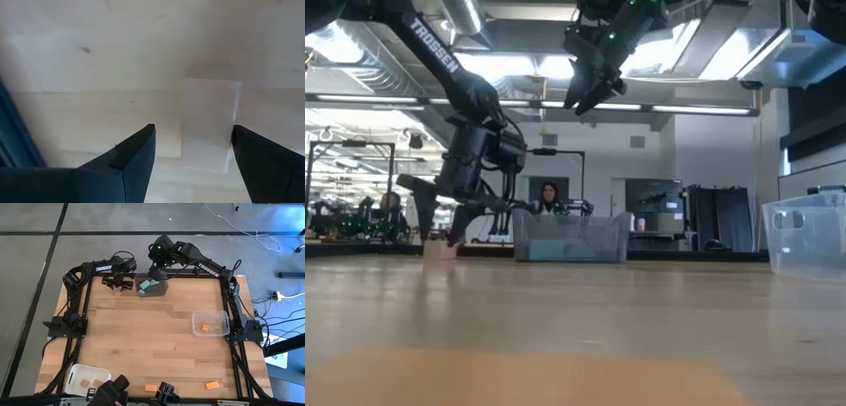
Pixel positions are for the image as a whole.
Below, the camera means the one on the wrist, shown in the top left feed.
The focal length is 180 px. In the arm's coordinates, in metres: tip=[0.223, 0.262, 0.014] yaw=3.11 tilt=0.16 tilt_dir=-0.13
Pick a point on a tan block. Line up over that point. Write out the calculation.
Tan block: at (208, 121)
Going straight down, the gripper lands at: (193, 134)
Error right in the image ≈ 0.008 m
Error up in the image ≈ 0.008 m
Image right, in the arm's axes = (cos(yaw), sin(yaw)) = (cos(3.11), sin(3.11)) = (-1.000, 0.032)
Image up, in the arm's axes = (-sin(yaw), cos(yaw)) = (-0.032, -1.000)
Move = error right × image right + error up × image up = 0.008 × (-1.000, 0.032) + 0.008 × (-0.032, -1.000) = (-0.008, -0.008) m
Target = tip + move = (0.223, 0.262) + (-0.008, -0.008) = (0.215, 0.254) m
Distance to move = √((-0.008)² + (-0.008)²) = 0.011 m
Lined up before the move (within 0.02 m)? 0.011 < 0.02, so yes
